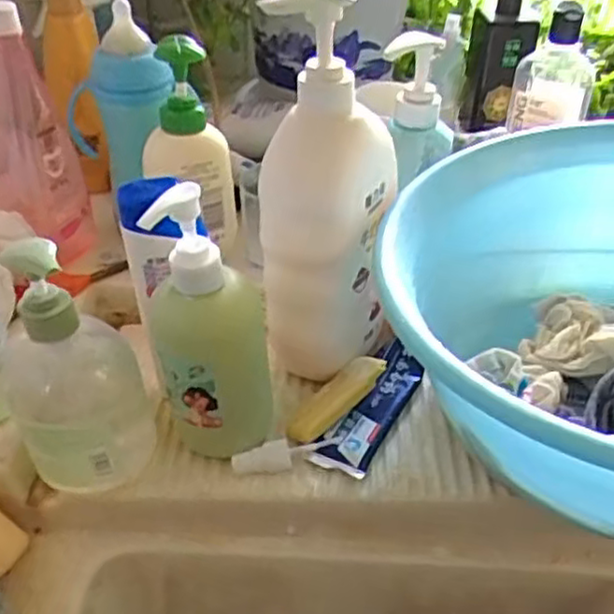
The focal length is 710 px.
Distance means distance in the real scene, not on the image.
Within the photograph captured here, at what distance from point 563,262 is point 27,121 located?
451 mm

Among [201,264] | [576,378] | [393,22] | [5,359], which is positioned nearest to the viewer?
[201,264]

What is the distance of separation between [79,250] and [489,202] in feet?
1.191

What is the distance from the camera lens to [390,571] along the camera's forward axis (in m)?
0.476

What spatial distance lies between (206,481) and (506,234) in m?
0.308

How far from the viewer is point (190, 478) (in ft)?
1.547

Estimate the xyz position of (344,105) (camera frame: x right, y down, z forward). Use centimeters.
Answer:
(2.2, -12.2, 45.1)

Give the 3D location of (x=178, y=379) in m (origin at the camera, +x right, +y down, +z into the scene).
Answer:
(-0.079, 0.046, 0.435)

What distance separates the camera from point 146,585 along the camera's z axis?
478 millimetres

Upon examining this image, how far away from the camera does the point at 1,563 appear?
1.416 ft

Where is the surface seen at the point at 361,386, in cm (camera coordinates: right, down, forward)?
(3.8, 5.7, 50.0)

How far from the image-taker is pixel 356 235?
48.2 cm

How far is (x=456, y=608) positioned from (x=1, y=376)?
35.6cm

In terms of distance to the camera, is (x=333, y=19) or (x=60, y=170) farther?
(x=60, y=170)

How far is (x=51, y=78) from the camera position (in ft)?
2.314

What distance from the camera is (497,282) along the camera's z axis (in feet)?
1.921

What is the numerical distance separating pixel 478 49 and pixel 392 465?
606 millimetres

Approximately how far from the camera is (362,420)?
499 millimetres

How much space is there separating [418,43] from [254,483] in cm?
33.8

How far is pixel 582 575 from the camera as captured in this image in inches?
18.54

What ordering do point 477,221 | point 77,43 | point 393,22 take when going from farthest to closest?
point 393,22, point 77,43, point 477,221

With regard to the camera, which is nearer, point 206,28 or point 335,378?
point 335,378

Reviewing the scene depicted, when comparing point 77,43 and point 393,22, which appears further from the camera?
point 393,22
